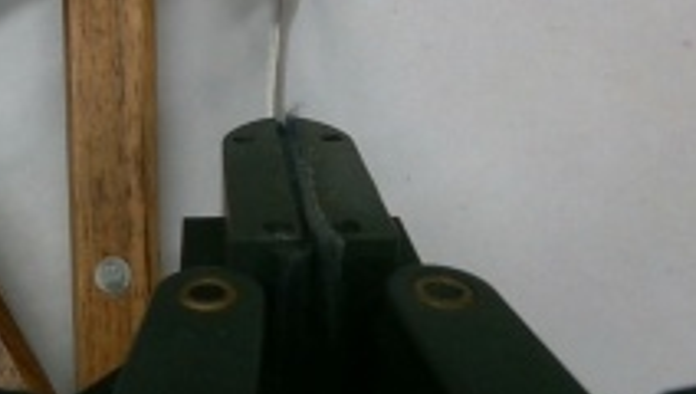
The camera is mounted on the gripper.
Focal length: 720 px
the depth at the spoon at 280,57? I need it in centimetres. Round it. 13 centimetres or so.
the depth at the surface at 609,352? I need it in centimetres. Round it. 14 centimetres or so.
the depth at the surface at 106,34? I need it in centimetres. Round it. 11 centimetres or so.
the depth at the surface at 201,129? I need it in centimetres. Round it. 13 centimetres or so.
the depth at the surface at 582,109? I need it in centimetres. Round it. 14 centimetres or so.
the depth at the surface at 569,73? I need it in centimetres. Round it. 14 centimetres or so.
